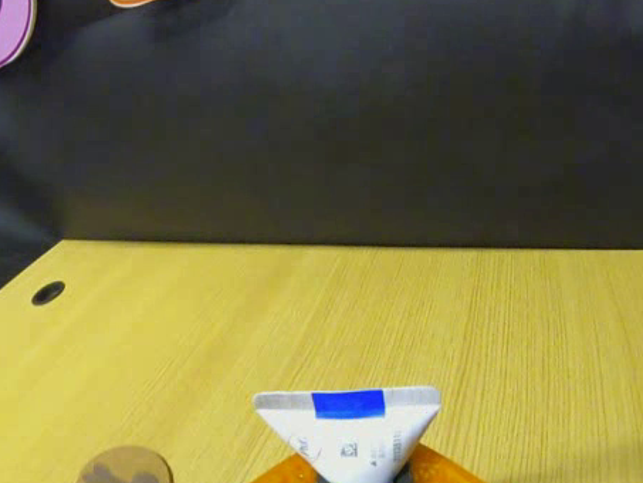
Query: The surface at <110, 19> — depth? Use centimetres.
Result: roughly 38.3 centimetres
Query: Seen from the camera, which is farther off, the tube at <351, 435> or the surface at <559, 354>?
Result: the surface at <559, 354>
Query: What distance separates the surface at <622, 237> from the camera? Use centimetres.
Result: roughly 36.9 centimetres
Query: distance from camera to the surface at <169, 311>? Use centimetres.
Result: roughly 42.4 centimetres
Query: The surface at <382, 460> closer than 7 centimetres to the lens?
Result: no
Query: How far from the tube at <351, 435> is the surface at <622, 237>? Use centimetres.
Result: roughly 38.4 centimetres
